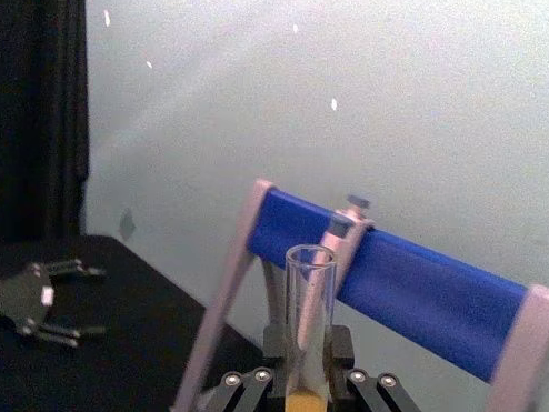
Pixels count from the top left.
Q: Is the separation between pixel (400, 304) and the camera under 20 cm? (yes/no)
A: no
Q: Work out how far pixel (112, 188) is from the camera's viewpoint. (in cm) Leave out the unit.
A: 94.3
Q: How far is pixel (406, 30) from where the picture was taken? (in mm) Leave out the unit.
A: 436
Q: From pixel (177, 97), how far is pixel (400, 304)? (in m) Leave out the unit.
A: 0.548
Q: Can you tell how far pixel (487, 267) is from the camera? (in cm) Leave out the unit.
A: 40.2
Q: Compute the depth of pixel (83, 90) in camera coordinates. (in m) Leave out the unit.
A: 0.967
